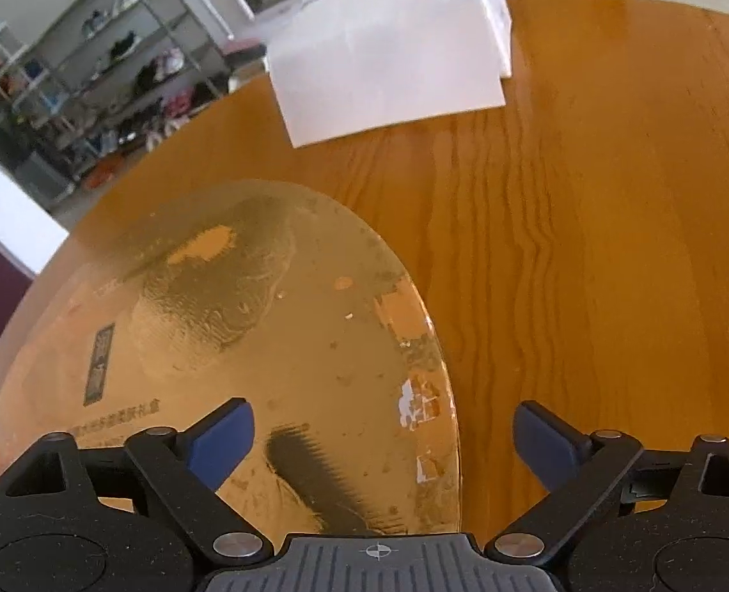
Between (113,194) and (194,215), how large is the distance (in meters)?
0.281

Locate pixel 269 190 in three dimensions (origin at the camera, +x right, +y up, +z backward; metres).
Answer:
(-0.047, 0.052, -0.230)

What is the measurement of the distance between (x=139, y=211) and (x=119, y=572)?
402mm

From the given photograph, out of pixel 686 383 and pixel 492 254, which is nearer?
pixel 686 383

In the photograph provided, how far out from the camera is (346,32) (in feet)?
0.816

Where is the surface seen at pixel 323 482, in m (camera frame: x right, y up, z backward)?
(-0.012, -0.054, -0.131)

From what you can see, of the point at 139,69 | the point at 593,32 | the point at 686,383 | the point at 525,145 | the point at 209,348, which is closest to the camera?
the point at 686,383

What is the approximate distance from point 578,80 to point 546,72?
2.3 centimetres

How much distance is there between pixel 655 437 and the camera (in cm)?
13.3

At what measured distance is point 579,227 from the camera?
189mm

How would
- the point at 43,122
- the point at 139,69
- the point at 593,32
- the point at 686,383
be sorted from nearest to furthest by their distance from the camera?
1. the point at 686,383
2. the point at 593,32
3. the point at 139,69
4. the point at 43,122

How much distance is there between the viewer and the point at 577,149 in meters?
0.212

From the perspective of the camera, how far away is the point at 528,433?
110 mm

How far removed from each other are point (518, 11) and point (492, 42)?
11.7 centimetres

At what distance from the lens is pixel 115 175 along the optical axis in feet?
9.171

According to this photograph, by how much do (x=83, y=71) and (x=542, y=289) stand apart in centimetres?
334.9

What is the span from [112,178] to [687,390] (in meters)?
3.300

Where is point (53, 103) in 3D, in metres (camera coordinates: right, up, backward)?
(-2.222, 1.364, -2.664)

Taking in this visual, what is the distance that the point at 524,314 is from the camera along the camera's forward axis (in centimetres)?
18.1

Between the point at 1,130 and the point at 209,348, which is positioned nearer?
the point at 209,348

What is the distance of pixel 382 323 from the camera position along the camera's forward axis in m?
0.154

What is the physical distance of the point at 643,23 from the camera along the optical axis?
243 millimetres

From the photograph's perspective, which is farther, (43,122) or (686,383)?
(43,122)
